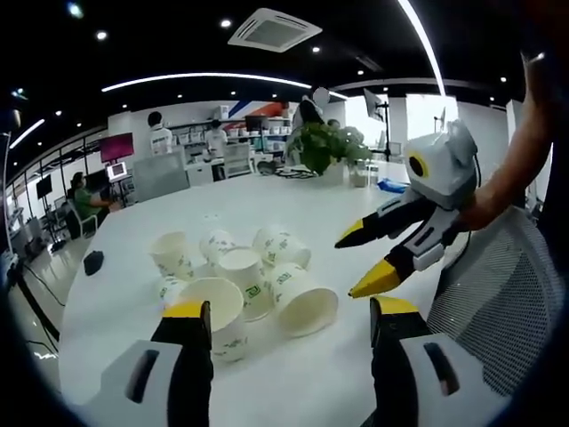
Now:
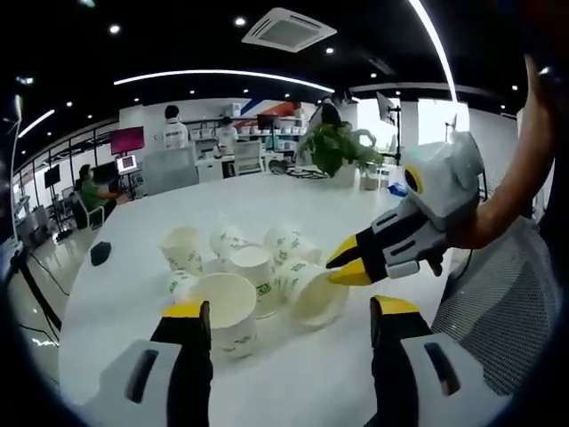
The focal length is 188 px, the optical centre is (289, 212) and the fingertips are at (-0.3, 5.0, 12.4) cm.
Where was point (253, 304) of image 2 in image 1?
[240, 308]
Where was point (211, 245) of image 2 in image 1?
[200, 249]
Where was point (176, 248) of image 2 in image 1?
[166, 254]
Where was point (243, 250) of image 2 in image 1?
[230, 253]
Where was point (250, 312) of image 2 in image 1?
[236, 316]
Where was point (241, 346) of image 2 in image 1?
[231, 350]
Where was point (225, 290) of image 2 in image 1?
[213, 294]
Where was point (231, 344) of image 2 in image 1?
[221, 348]
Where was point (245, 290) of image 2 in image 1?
[232, 294]
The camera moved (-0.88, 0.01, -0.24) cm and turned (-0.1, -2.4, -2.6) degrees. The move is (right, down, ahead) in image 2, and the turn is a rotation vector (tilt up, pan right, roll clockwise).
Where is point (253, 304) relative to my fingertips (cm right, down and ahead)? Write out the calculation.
Same point in image 1: (240, 308)
Lens distortion: too large to triangulate
Estimated depth ≈ 15.2 cm
Right of the camera ≈ -3.2 cm
Down from the camera ≈ 8.2 cm
From the fingertips = (right, down, depth) - fingertips = (-3.2, 8.2, 15.2) - (-0.3, 5.0, 12.4) = (-2.9, 3.2, 2.8) cm
Would the fingertips close on that exact spot? no
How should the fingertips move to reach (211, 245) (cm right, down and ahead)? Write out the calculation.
Same point in image 1: (200, 249)
Lens distortion: small
With the camera's turn undone = (200, 249) rotated by (0.1, 2.4, 2.6) degrees = (208, 244)
Disparity in x = 208 - 211 = -3 px, too small to triangulate
Estimated depth ≈ 31.3 cm
Right of the camera ≈ -13.9 cm
Down from the camera ≈ 5.8 cm
From the fingertips = (right, down, depth) - fingertips = (-13.9, 5.8, 31.3) - (-0.3, 5.0, 12.4) = (-13.6, 0.8, 18.9) cm
Would the fingertips close on that exact spot? no
